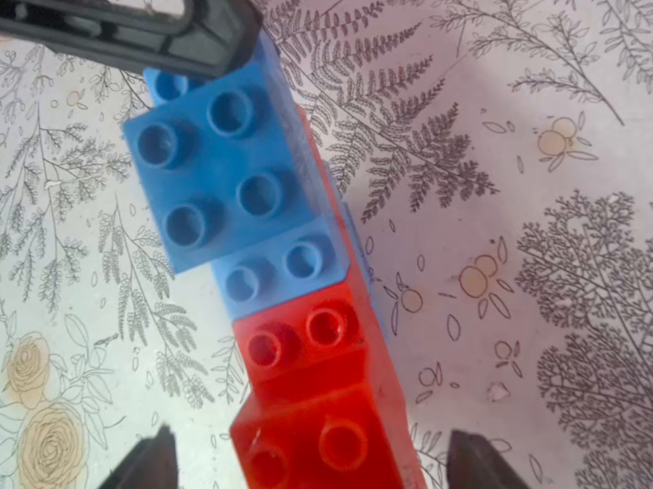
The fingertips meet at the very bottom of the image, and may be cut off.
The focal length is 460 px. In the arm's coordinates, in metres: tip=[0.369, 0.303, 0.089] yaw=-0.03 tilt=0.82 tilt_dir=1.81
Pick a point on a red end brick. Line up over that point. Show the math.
Red end brick: at (327, 484)
Going straight down, the gripper lands at: (331, 472)
Error right in the image ≈ 0.000 m
Error up in the image ≈ -0.001 m
Image right, in the arm's axes = (cos(yaw), sin(yaw)) = (cos(-0.03), sin(-0.03)) = (1.000, -0.030)
Image up, in the arm's axes = (-sin(yaw), cos(yaw)) = (0.030, 1.000)
Move = error right · image right + error up · image up = 0.000 · (1.000, -0.030) + (-0.001) · (0.030, 1.000) = (0.000, -0.001) m
New position = tip + move = (0.369, 0.303) + (0.000, -0.001) = (0.369, 0.302) m
Length of the move = √(0.000² + (-0.001)²) = 0.001 m
Lined up already (within 0.02 m)? 0.001 < 0.02, so yes
